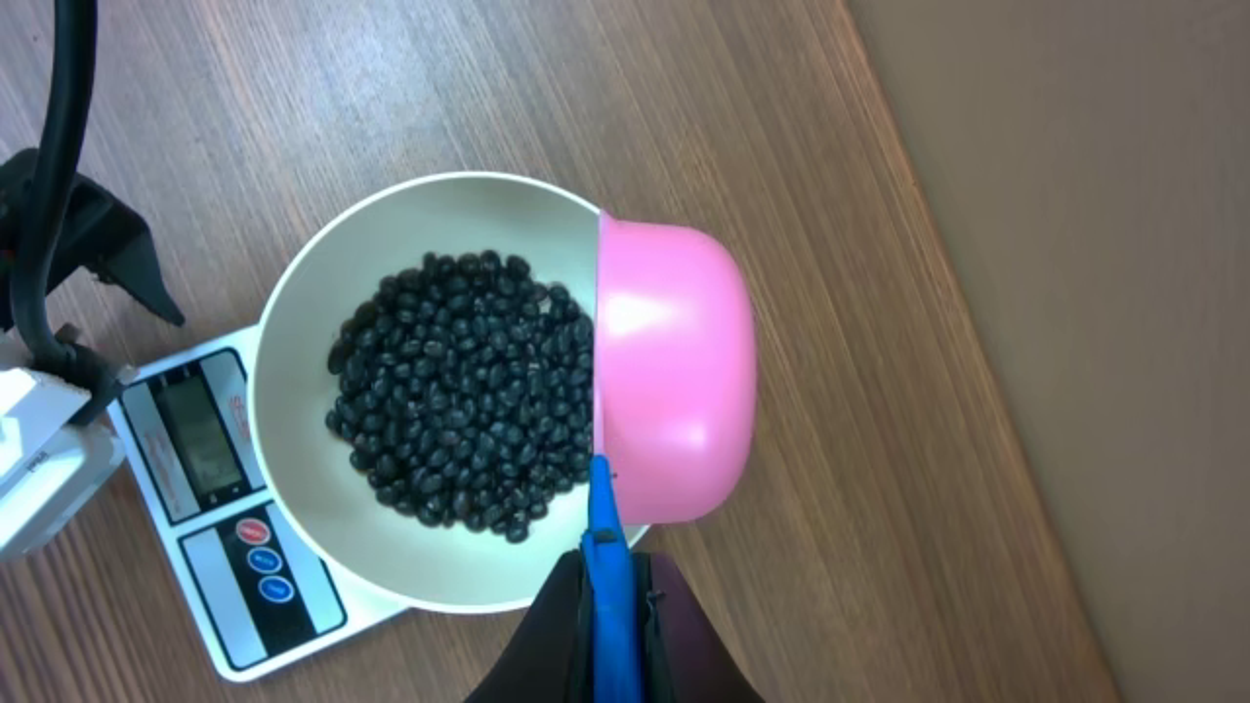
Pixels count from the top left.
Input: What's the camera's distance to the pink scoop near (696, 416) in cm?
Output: Approx. 13.2 centimeters
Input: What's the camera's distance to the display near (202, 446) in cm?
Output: Approx. 28.8 centimeters
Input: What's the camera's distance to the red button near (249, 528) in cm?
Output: Approx. 28.9 centimeters
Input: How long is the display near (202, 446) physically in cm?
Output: Approx. 5.2 centimeters
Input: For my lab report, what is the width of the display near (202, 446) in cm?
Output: Approx. 2.2 centimeters
